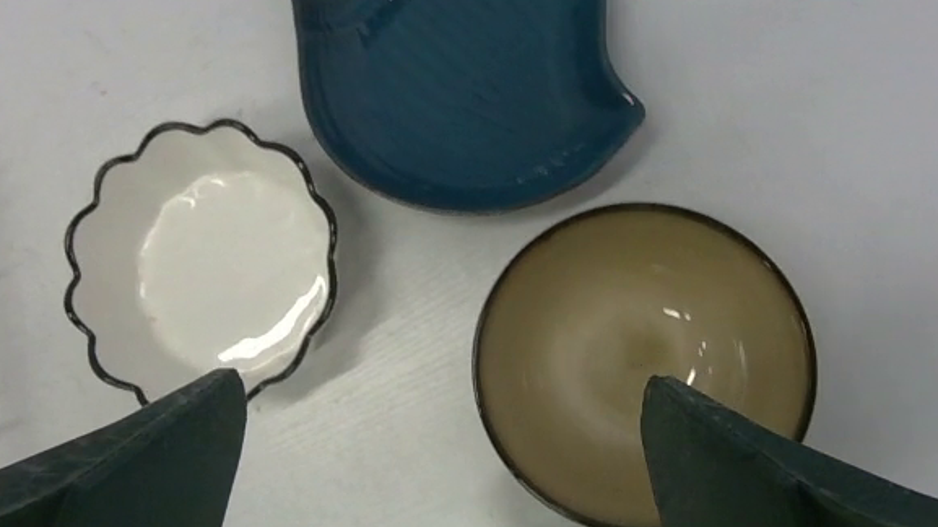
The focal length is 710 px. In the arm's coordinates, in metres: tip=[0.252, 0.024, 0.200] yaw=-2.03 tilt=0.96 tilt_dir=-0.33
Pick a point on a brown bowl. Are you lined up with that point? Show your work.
Brown bowl: pixel (639, 296)
Going straight down, the gripper lands at: (512, 370)
Gap right in the image ≈ 0.055 m
Gap up in the image ≈ 0.032 m
Image right, in the arm's axes = (cos(yaw), sin(yaw)) = (cos(-2.03), sin(-2.03)) = (-0.443, -0.896)
Image up, in the arm's axes = (-sin(yaw), cos(yaw)) = (0.896, -0.443)
Move = gap right × image right + gap up × image up = 0.055 × (-0.443, -0.896) + 0.032 × (0.896, -0.443) = (0.004, -0.063) m
Target = tip + move = (0.252, 0.024) + (0.004, -0.063) = (0.256, -0.039) m
Distance to move = √(0.004² + (-0.063)²) = 0.063 m
Lined up (within 0.02 m)? 0.063 ≥ 0.02, so no
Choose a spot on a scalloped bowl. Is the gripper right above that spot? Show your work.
Scalloped bowl: pixel (204, 228)
Going straight down, the gripper lands at: (512, 370)
Gap right in the image ≈ -0.166 m
Gap up in the image ≈ 0.073 m
Image right, in the arm's axes = (cos(yaw), sin(yaw)) = (cos(-2.03), sin(-2.03)) = (-0.443, -0.896)
Image up, in the arm's axes = (-sin(yaw), cos(yaw)) = (0.896, -0.443)
Move = gap right × image right + gap up × image up = -0.166 × (-0.443, -0.896) + 0.073 × (0.896, -0.443) = (0.139, 0.116) m
Target = tip + move = (0.252, 0.024) + (0.139, 0.116) = (0.391, 0.140) m
Distance to move = √(0.139² + 0.116²) = 0.181 m
Lined up (within 0.02 m)? 0.181 ≥ 0.02, so no
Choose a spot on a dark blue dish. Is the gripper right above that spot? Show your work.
Dark blue dish: pixel (472, 106)
Going straight down, the gripper lands at: (512, 370)
Gap right in the image ≈ -0.022 m
Gap up in the image ≈ 0.126 m
Image right, in the arm's axes = (cos(yaw), sin(yaw)) = (cos(-2.03), sin(-2.03)) = (-0.443, -0.896)
Image up, in the arm's axes = (-sin(yaw), cos(yaw)) = (0.896, -0.443)
Move = gap right × image right + gap up × image up = -0.022 × (-0.443, -0.896) + 0.126 × (0.896, -0.443) = (0.123, -0.036) m
Target = tip + move = (0.252, 0.024) + (0.123, -0.036) = (0.375, -0.012) m
Distance to move = √(0.123² + (-0.036)²) = 0.128 m
Lined up (within 0.02 m)? 0.128 ≥ 0.02, so no
